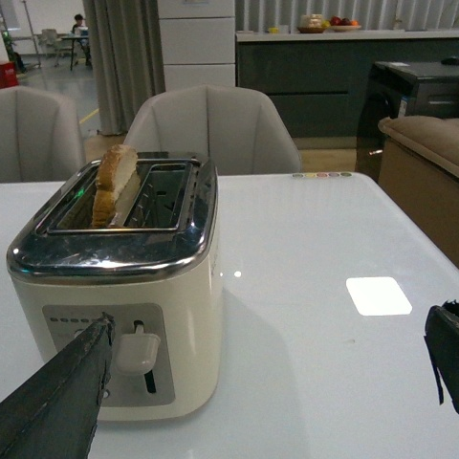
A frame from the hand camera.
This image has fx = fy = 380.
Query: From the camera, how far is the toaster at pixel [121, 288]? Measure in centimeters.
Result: Roughly 24.9 cm
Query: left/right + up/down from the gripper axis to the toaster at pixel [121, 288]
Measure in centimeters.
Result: 7.4 cm left, then 8.6 cm down
